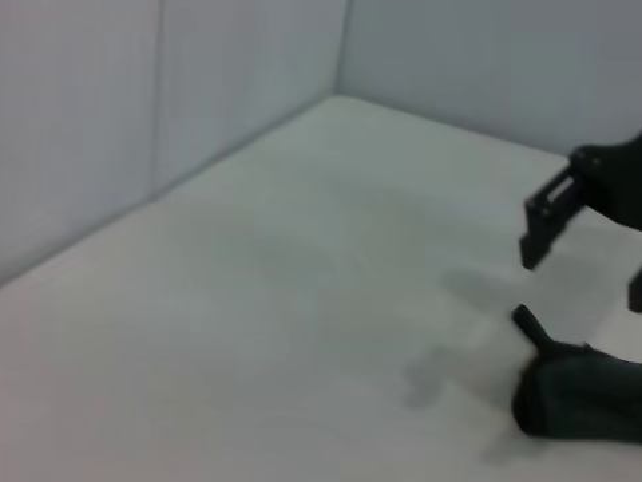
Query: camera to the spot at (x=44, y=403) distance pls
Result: 44.8cm
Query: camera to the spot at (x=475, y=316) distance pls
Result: 59.3cm
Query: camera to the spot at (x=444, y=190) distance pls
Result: 78.3cm
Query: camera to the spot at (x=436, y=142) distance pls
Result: 89.2cm
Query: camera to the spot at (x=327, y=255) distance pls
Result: 63.9cm
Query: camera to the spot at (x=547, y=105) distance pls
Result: 90.1cm
